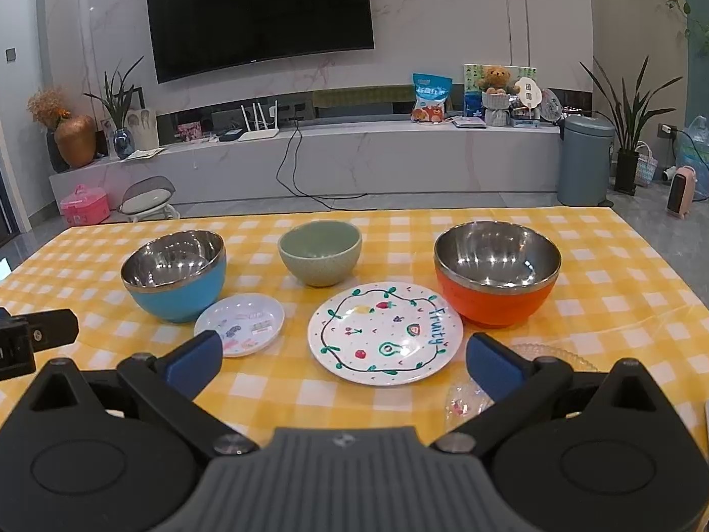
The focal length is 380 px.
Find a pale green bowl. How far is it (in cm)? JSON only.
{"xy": [307, 242], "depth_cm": 46.5}
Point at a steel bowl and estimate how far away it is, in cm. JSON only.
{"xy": [496, 270], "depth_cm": 36.5}
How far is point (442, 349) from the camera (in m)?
0.315
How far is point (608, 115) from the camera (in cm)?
160.0
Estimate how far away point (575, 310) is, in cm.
34.9
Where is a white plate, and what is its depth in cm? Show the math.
Position in the image: (378, 334)
Edges: (308, 334), (462, 334)
Span in pixels = 462 - 308 = 154 px
Physical span ~ 14.2 cm
Distance from the camera = focal length * physical span / span in pixels = 380 * 14.2 / 154 = 35.0 cm
